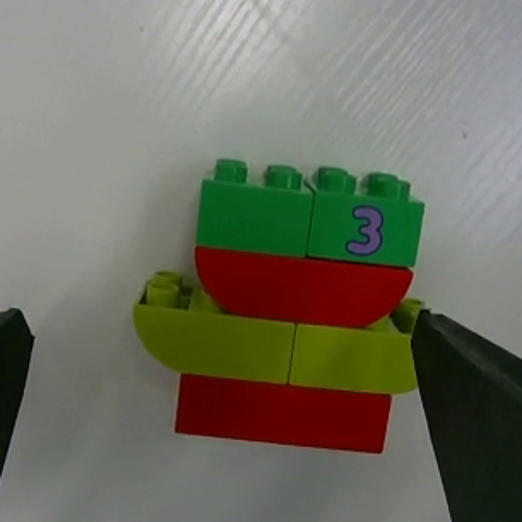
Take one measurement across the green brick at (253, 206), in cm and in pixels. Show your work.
Real span ≈ 3.1 cm
Edge pixels: (201, 201), (310, 213)
Apparent span = √((310 - 201)² + (213 - 201)²) = 110 px
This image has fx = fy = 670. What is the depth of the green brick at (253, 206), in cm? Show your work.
Depth = focal length · real span / apparent span = 670 · 3.1 / 110 = 18.9 cm
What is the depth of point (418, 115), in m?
0.214
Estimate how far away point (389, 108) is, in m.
0.214
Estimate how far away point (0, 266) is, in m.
0.221
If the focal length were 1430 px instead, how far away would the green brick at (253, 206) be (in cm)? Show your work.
Depth = focal length · real span / apparent span = 1430 · 3.1 / 110 = 40.3 cm
